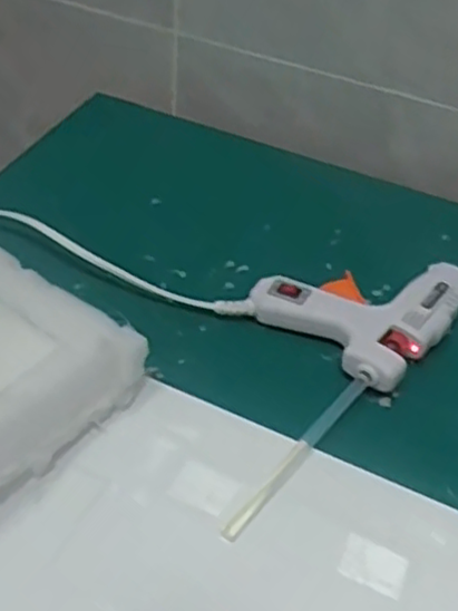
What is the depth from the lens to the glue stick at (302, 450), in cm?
41.6
